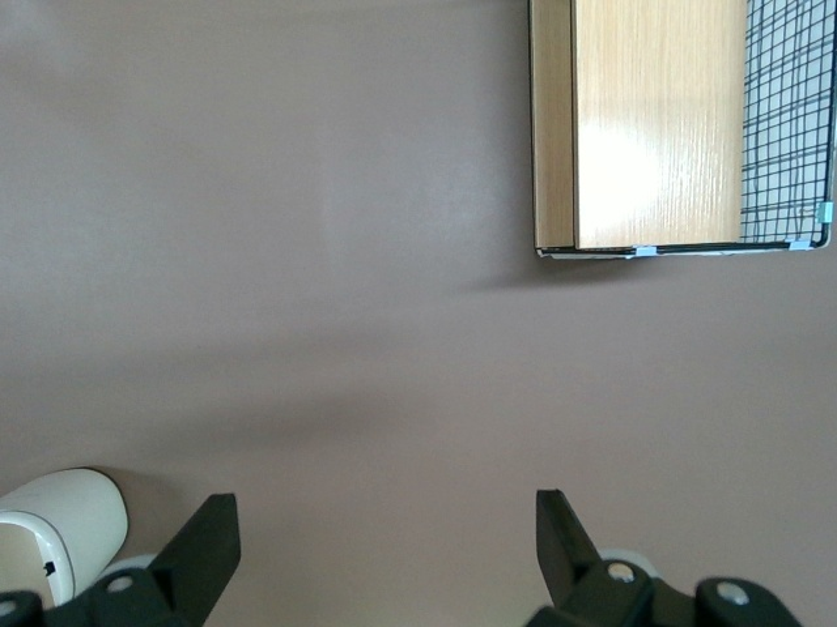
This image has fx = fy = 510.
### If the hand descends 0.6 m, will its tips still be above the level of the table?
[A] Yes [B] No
[B]

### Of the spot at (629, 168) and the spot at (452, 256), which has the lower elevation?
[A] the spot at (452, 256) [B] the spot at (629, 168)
[A]

